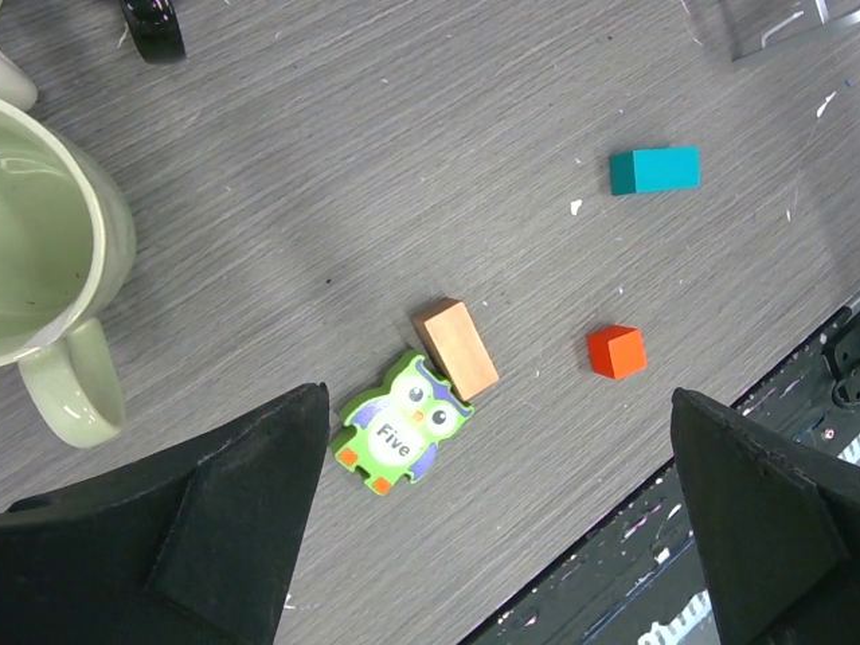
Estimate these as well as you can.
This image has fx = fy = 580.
A scan reads the image's pixels row by row starting from the top. Which does it reach first, the green owl located at (410, 413) or the teal block located at (648, 171)? the teal block
If this photo were flipped left-to-right, on which side would the light green mug located at (35, 218) appear, left or right? right
If this photo were printed as a transparency, would the orange block located at (616, 352) appear on the right or left when viewed face-up? right
To slide the teal block located at (648, 171) away from the centre of the photo, which side of it should I push, left or right? left
If a laser pointer's dot moved from the teal block located at (648, 171) to the light green mug located at (35, 218) on a screen displaying this picture, would it travel right or left? left
